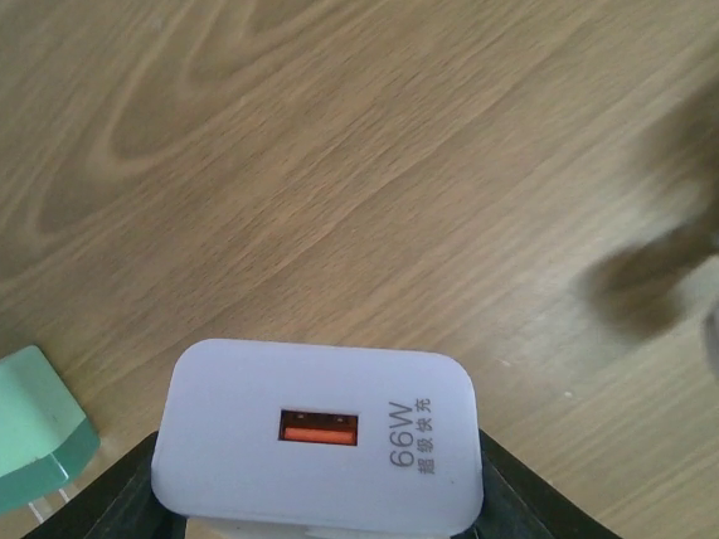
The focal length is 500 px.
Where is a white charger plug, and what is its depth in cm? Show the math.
Position in the image: (300, 446)
Opposite edges: (157, 437), (480, 458)
Size in pixels = sqrt((480 - 157)^2 + (458 - 437)^2) = 324 px
Physical size ≈ 5.0 cm
Distance from the camera = focal length * physical size / size in pixels = 500 * 5.0 / 324 = 7.7 cm
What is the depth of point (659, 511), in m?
0.196
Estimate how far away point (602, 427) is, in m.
0.186
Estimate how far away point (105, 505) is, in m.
0.062
